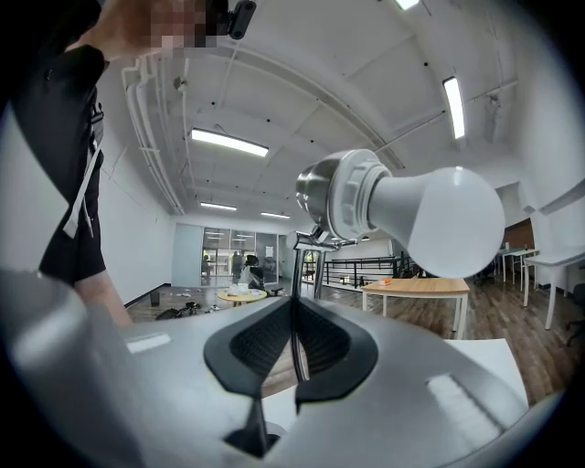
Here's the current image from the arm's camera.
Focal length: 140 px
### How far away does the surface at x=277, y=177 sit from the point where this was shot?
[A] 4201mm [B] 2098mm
A

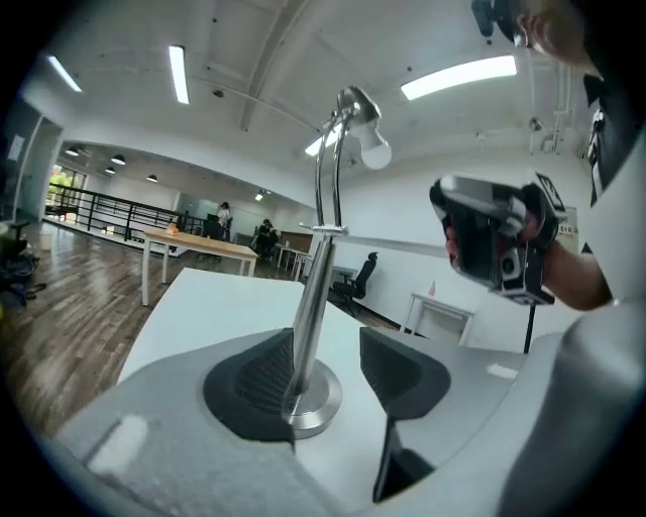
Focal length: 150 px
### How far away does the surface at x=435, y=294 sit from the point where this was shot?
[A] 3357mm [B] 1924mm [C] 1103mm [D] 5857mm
B

